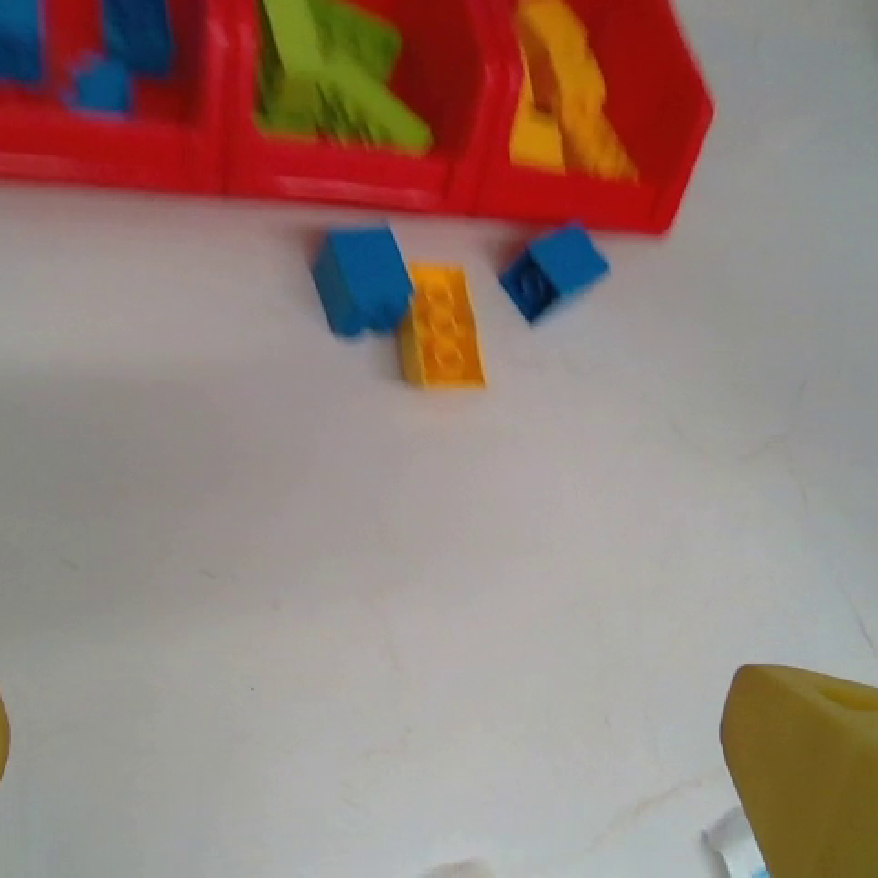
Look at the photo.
[request] Give your best guess for how wide the blue lego seen at <359, 273> is. Report lengths in m.
[reply] 0.040 m.
[request] Camera distance of the blue lego seen at <359, 273>? Report lengths in m.
[reply] 0.318 m.
[request] Give me the direct distance from the long red three-bin plastic tray seen at <192, 138> to the blue brick seen at <2, 28>. Report lengths in m.
[reply] 0.096 m.
